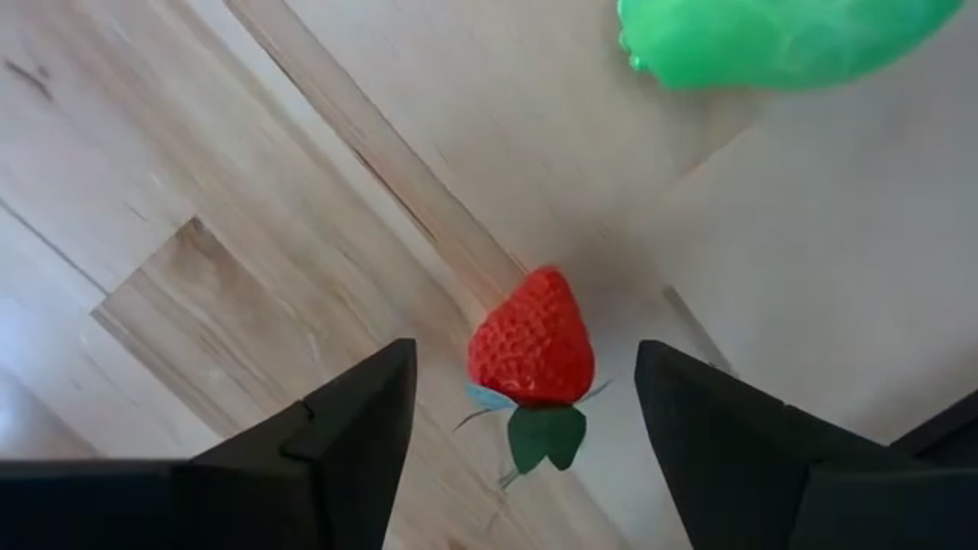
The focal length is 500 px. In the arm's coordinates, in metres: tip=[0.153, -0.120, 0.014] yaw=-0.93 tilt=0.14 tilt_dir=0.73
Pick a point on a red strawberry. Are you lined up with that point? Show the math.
Red strawberry: at (531, 353)
Going straight down, the gripper lands at: (538, 364)
Gap right in the picture ≈ -0.002 m
Gap up in the picture ≈ 0.001 m
Picture right, in the arm's axes = (cos(yaw), sin(yaw)) = (cos(-0.93), sin(-0.93)) = (0.598, -0.802)
Picture up, in the arm's axes = (-sin(yaw), cos(yaw)) = (0.802, 0.598)
Move = gap right × picture right + gap up × picture up = -0.002 × (0.598, -0.802) + 0.001 × (0.802, 0.598) = (0.000, 0.002) m
Target = tip + move = (0.153, -0.120) + (0.000, 0.002) = (0.153, -0.118) m
Length of the move = √(0.000² + 0.002²) = 0.002 m
Lined up (within 0.02 m)? 0.002 < 0.02, so yes
